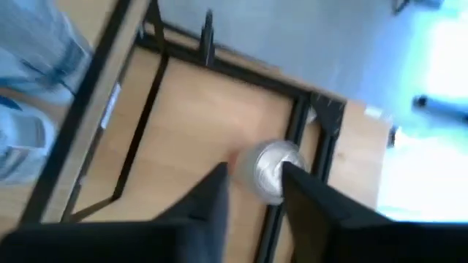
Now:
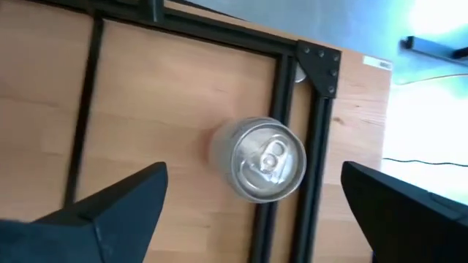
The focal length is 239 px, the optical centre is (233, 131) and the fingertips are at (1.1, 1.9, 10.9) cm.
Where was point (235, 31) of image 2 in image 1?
[265, 77]
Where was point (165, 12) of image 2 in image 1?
[215, 59]
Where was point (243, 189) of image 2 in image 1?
[260, 189]
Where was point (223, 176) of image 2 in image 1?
[246, 180]
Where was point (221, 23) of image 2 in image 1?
[255, 71]
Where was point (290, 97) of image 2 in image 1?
[302, 131]
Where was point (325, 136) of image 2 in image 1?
[328, 167]
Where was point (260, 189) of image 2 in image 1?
[273, 192]
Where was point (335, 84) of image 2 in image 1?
[339, 127]
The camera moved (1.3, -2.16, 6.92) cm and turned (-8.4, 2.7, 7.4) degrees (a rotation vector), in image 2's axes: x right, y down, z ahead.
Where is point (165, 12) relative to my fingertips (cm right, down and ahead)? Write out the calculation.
In image 1: (215, 59)
Lens distortion: small
With the camera's turn undone = (215, 59) rotated by (8.4, -2.7, -7.4) degrees = (190, 22)
Shift in x = 190 - 165 = 25 px
Pixels from centre = 190 - 233 = -43 px
Depth = (focal length × move right - pixels from centre × move ahead) / shift = (239 × 1.3 - (-43) × 6.92) / 25 = (310.7 - (-297.56)) / 25 = 608.26 / 25 = 24.3 cm
Right of the camera ≈ -7.1 cm
Down from the camera ≈ -12.2 cm
From the fingertips = (right, down, depth) - fingertips = (-7.1, -12.2, 24.3) - (1.1, 1.9, 10.9) = (-8.2, -14.1, 13.4) cm
Would closing now pinch that exact spot? no
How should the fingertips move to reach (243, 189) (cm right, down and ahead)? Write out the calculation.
In image 1: (260, 189)
Lens distortion: small
With the camera's turn undone = (260, 189) rotated by (8.4, -2.7, -7.4) degrees = (253, 150)
Shift in y = 150 - 189 = -39 px
Pixels from centre = 150 - 131 = 19 px
Depth = (focal length × move down - pixels from centre × move ahead) / shift = (239 × (-2.16) - 19 × 6.92) / (-39) = (-516.24 - 131.48) / (-39) = -647.72 / (-39) = 16.6 cm
Right of the camera = (x - centre x) × depth / focal length = (243 - 233) × 16.6 / 239 = 0.7 cm
Down from the camera = (y - centre y) × depth / focal length = (189 - 131) × 16.6 / 239 = 4.0 cm
From the fingertips = (right, down, depth) - fingertips = (0.7, 4.0, 16.6) - (1.1, 1.9, 10.9) = (-0.4, 2.1, 5.7) cm
Would closing now pinch that exact spot? no
